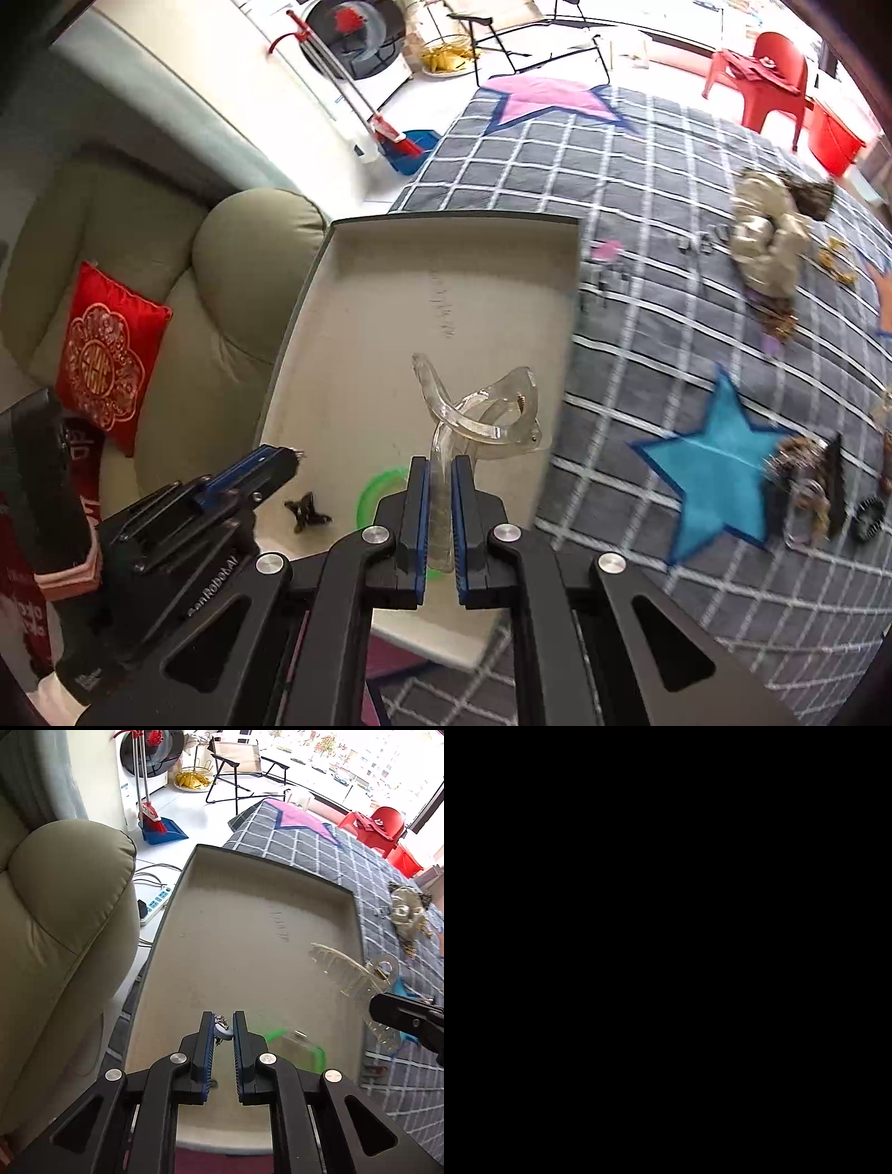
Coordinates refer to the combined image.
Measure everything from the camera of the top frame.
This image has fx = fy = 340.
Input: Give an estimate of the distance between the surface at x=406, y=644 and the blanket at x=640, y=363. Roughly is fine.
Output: Around 23 centimetres
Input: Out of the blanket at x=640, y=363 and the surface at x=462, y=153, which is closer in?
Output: The blanket at x=640, y=363
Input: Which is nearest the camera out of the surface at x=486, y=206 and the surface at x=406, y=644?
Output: The surface at x=406, y=644
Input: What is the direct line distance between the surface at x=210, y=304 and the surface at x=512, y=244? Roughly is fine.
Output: Around 53 centimetres
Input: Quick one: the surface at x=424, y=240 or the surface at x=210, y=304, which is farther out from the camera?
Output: The surface at x=210, y=304
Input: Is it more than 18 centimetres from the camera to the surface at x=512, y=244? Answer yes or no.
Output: Yes
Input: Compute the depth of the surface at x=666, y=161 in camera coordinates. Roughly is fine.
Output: Around 22 centimetres
